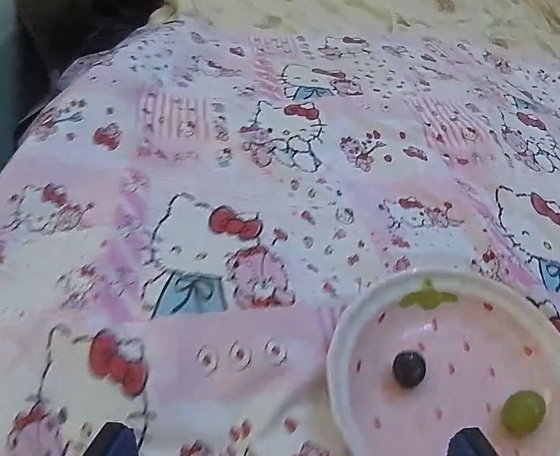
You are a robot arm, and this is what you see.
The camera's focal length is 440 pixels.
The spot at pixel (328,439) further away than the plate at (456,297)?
No
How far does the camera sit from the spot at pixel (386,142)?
486 mm
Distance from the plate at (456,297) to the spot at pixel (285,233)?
148 mm
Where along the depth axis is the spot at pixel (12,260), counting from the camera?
293 mm
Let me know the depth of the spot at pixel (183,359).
270 mm
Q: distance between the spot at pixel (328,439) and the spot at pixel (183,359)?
105 mm
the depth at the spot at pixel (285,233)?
364 mm
